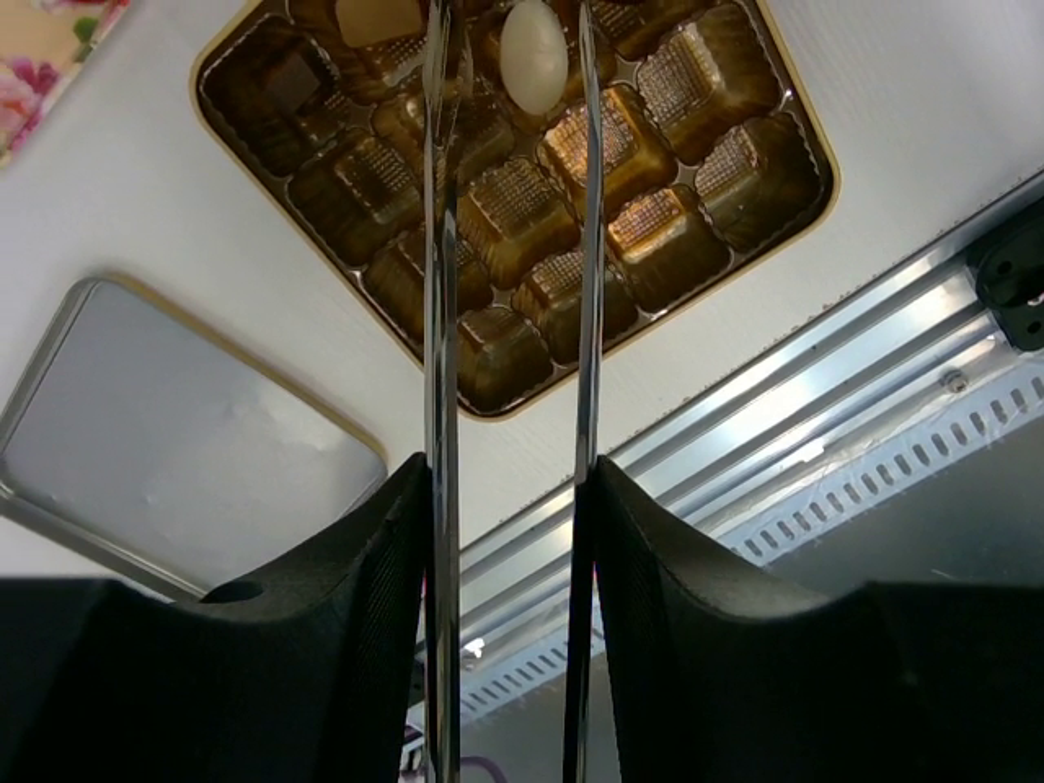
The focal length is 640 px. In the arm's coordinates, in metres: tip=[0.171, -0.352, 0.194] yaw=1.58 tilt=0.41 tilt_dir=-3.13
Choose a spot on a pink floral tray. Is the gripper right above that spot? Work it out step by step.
Pink floral tray: at (49, 36)
Spot straight below the gripper: (512, 297)
Offset right in the image ≈ -0.190 m
Offset up in the image ≈ 0.096 m
Image right, in the arm's axes = (cos(yaw), sin(yaw)) = (cos(1.58), sin(1.58)) = (-0.009, 1.000)
Image up, in the arm's axes = (-sin(yaw), cos(yaw)) = (-1.000, -0.009)
Move = offset right × image right + offset up × image up = -0.190 × (-0.009, 1.000) + 0.096 × (-1.000, -0.009) = (-0.094, -0.191) m
New position = tip + move = (0.171, -0.352) + (-0.094, -0.191) = (0.077, -0.543) m
Length of the move = √((-0.094)² + (-0.191)²) = 0.213 m
Lined up (within 0.02 m)? 0.213 ≥ 0.02, so no
